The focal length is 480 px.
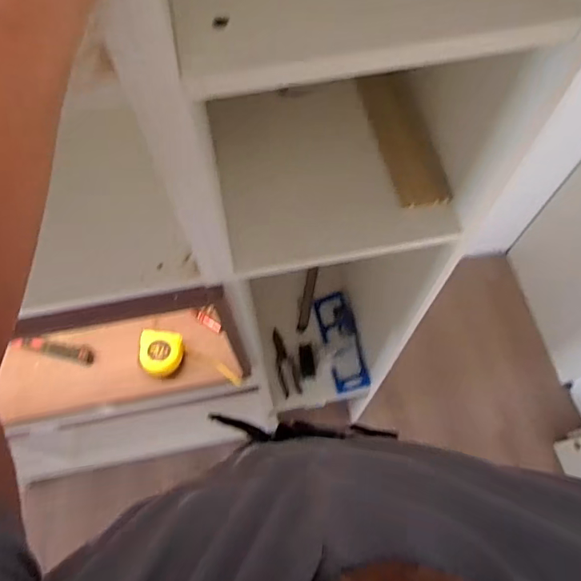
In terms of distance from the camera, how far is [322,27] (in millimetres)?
714

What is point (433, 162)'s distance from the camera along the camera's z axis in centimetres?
61.8

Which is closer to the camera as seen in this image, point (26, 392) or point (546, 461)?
point (26, 392)

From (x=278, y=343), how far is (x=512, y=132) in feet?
3.325

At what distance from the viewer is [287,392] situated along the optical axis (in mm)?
1354

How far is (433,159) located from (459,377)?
1.545m

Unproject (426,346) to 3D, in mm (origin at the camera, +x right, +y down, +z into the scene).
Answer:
(583, 241, 2066)

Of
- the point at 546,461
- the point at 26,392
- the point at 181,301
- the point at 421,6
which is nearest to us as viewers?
the point at 181,301

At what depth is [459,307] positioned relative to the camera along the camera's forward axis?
2.034 metres

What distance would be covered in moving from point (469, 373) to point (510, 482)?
1.798 meters

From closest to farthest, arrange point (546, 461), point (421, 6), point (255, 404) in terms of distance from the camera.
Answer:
point (421, 6) < point (255, 404) < point (546, 461)

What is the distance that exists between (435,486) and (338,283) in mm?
1166

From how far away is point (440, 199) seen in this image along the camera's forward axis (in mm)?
602

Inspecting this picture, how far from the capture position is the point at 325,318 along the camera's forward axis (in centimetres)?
142.8

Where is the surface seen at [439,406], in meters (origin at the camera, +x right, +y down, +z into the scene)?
(0.613, 0.475, 1.984)

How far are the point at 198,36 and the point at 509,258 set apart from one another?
171.2cm

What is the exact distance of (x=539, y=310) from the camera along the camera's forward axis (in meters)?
1.932

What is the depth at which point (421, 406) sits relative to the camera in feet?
6.576

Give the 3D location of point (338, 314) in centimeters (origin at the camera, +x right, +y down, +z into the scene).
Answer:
(14.2, 6.9, 141.7)

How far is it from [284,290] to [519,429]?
1078 mm

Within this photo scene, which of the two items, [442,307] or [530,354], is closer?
[530,354]

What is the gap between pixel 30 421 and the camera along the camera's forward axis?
36.71 inches
